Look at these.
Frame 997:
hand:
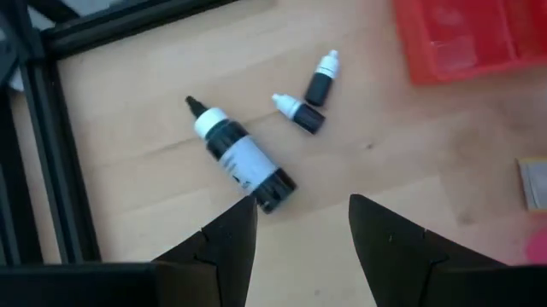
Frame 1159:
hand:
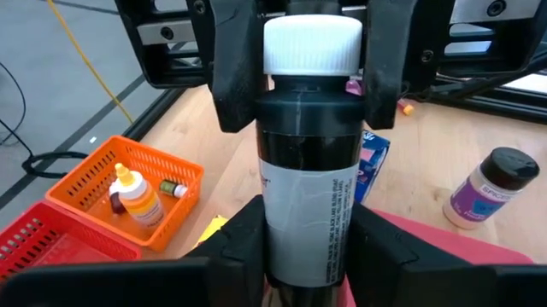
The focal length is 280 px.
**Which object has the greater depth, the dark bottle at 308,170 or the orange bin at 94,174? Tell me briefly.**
Looks like the orange bin.

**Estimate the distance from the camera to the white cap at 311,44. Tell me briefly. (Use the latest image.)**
I'd say 0.07 m.

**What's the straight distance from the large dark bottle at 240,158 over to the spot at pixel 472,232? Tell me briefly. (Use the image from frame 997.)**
~0.20 m

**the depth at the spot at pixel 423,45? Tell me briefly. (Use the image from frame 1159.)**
It's roughly 0.11 m from the lens.

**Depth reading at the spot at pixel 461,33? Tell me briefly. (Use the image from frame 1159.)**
It's about 0.12 m away.

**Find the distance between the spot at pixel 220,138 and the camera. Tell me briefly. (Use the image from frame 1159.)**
Around 0.46 m.

